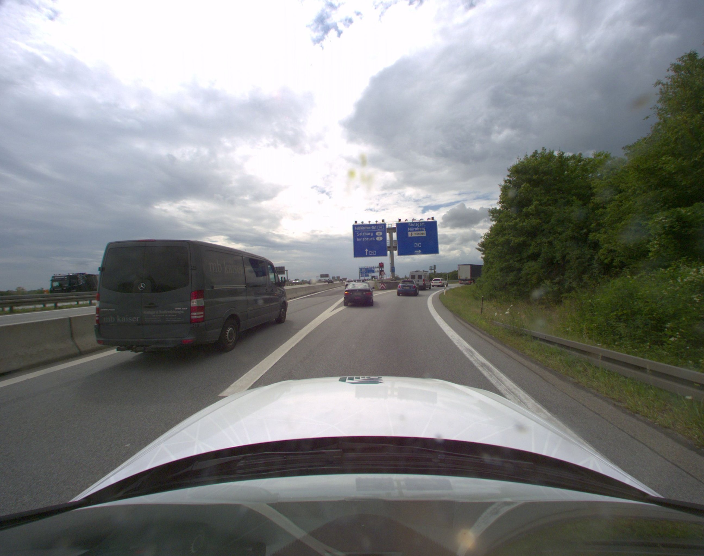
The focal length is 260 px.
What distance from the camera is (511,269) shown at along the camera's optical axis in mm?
17621

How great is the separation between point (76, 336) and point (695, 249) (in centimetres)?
1332

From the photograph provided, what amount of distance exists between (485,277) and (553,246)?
978cm

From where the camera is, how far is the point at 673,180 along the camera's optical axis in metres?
7.07

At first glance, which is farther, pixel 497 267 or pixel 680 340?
pixel 497 267

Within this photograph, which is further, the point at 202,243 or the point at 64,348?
the point at 202,243

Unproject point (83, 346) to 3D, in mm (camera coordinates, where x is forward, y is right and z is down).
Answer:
(3561, -3701, 933)

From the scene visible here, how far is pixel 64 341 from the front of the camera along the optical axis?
357 cm

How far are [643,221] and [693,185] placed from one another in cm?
126

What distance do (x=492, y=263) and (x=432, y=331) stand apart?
1552cm

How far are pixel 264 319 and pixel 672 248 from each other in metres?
11.4

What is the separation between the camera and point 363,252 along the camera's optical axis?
147 feet

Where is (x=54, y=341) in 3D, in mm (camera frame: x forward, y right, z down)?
(3586, -4117, 879)

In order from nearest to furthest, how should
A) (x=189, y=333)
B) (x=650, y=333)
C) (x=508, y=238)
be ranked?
(x=189, y=333) < (x=650, y=333) < (x=508, y=238)

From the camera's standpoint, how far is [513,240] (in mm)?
14729

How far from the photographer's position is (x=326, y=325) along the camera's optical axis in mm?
8617

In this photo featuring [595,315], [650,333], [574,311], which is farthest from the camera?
[574,311]

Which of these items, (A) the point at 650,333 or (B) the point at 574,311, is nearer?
(A) the point at 650,333

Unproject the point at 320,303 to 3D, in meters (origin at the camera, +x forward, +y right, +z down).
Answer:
(16.52, -2.32, 1.70)

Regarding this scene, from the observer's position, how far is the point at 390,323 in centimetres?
874

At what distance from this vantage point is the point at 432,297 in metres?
21.7

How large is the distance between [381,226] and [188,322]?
42026 mm

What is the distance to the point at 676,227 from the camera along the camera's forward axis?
6.89 m
